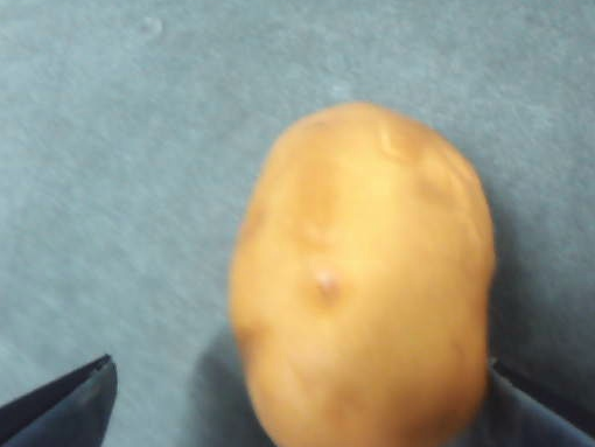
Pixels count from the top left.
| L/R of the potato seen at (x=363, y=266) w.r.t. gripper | right |
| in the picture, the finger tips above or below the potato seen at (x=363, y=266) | below |
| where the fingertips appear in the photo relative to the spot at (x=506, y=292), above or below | below |
